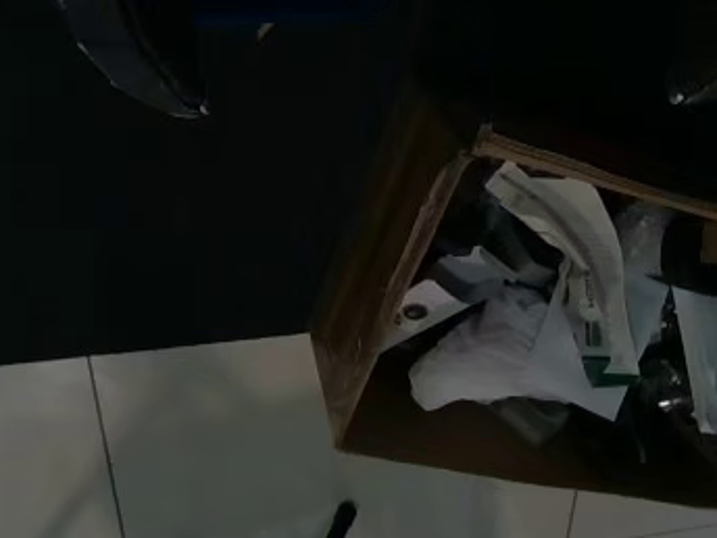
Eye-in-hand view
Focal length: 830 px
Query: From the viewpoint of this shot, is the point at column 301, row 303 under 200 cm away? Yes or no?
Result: yes
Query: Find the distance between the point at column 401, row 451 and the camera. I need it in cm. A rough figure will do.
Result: about 68 cm
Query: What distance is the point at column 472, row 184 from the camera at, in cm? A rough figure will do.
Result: about 68 cm
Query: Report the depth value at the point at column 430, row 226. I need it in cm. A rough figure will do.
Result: about 57 cm
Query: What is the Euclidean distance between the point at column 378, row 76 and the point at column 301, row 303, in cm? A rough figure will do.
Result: about 23 cm
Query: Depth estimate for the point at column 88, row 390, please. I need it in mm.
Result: about 802 mm
